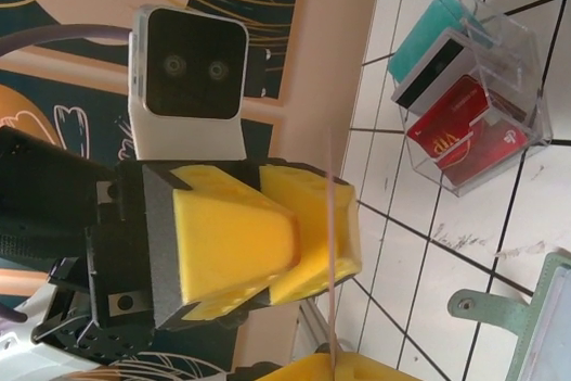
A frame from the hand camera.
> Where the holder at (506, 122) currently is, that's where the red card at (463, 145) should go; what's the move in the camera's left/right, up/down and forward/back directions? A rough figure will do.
right by 2 centimeters; up by 1 centimeter; back by 4 centimeters
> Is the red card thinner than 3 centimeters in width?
no
